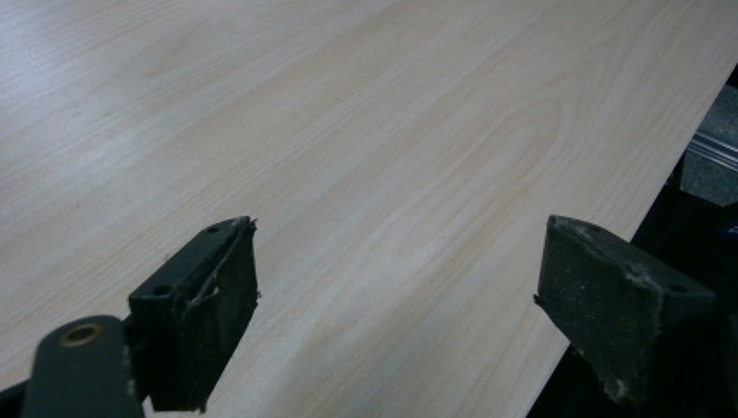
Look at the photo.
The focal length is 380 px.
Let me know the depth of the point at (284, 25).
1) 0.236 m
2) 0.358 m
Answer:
1)
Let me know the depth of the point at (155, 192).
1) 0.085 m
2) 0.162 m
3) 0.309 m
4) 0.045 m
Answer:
2)
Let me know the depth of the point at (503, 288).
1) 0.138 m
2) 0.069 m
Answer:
1)
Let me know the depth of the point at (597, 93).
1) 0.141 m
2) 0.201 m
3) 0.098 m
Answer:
2)
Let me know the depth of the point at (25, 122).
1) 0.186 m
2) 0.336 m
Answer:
1)
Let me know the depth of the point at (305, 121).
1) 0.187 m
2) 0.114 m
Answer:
1)
